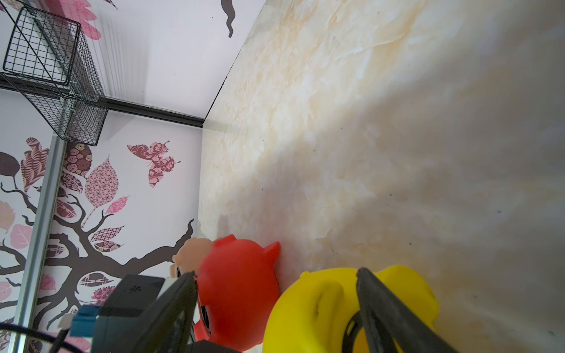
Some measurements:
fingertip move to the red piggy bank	Left: 2 in; down: 5 in; forward: 3 in.
